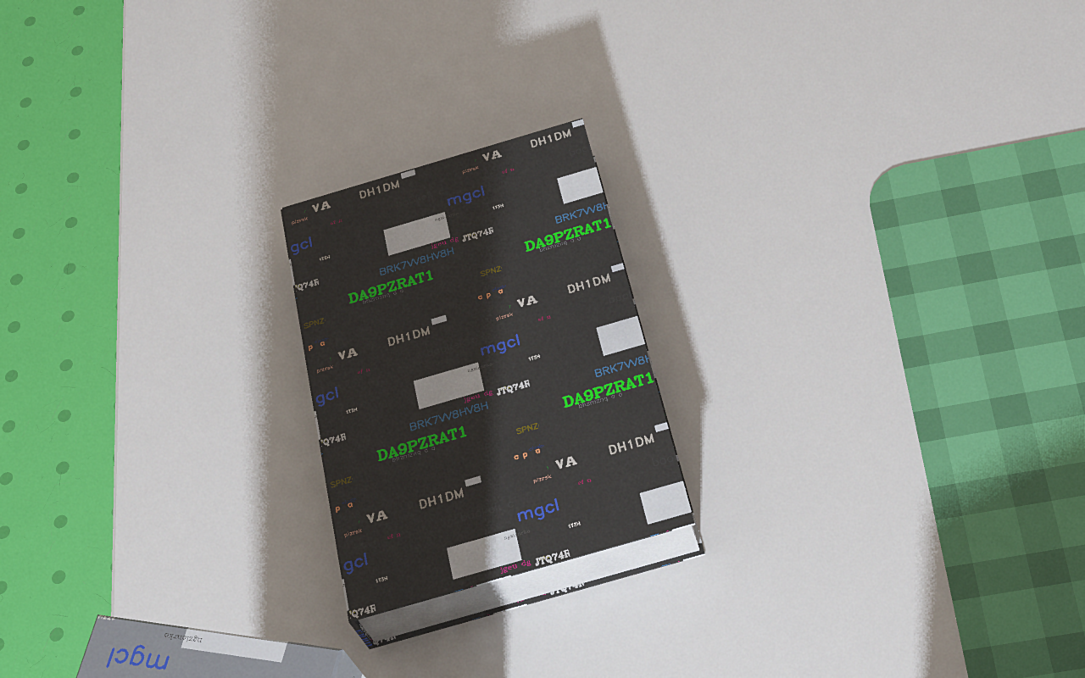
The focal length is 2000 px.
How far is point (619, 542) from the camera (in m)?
0.703
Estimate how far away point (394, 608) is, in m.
0.708
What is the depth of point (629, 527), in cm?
70.5
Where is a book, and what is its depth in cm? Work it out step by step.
Pixel: (482, 388)
Edge pixels: (317, 427), (644, 336)
Apparent size = √((644 − 317)² + (427 − 336)²) = 339 px
True size ≈ 12.8 cm
Depth = focal length × true size ÷ apparent size = 2000 × 12.8 ÷ 339 = 75.5 cm
